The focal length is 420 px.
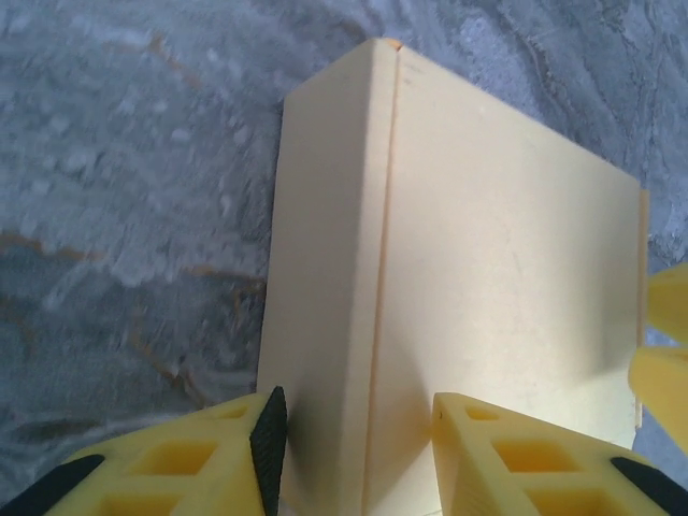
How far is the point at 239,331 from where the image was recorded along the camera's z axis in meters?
0.110

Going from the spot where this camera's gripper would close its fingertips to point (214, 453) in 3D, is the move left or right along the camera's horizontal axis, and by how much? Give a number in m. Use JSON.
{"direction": "left", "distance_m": 0.022}

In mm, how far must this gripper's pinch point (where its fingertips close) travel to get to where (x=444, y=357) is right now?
24

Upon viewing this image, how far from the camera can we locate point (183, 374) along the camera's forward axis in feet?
0.333

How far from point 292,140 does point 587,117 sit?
0.203 m

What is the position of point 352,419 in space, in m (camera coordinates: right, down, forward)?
(0.001, 0.030, 0.080)

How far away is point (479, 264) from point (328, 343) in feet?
0.143

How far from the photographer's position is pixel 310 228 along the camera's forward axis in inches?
3.81

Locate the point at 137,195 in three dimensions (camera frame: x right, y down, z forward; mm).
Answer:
(-48, -14, 95)

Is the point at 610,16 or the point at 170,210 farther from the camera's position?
the point at 610,16

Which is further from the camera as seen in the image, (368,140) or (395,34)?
(395,34)

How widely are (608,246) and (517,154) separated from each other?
63mm

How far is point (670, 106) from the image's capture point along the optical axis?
326 mm

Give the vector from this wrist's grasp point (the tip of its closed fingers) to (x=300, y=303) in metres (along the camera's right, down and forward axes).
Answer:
(-0.012, -0.025, 0.003)

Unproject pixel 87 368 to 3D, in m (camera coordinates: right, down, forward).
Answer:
(-0.056, 0.023, 0.089)

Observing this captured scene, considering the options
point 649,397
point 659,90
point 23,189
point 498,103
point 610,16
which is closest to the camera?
point 23,189

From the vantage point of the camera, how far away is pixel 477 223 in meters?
0.104

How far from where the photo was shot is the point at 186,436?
7.1 centimetres

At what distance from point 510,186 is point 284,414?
3.17 inches

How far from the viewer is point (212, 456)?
0.212ft

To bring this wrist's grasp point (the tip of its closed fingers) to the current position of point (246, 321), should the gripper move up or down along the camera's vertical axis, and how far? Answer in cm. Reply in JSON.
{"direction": "up", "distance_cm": 1.8}

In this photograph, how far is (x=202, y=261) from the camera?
0.343 ft

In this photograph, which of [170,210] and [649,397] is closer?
[170,210]

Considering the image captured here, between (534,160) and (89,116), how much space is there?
11.3cm

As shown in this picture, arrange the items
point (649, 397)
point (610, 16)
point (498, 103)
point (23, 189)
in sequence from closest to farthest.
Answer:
1. point (23, 189)
2. point (498, 103)
3. point (649, 397)
4. point (610, 16)

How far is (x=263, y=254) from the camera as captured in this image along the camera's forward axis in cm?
11.5

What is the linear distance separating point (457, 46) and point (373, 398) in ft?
0.474
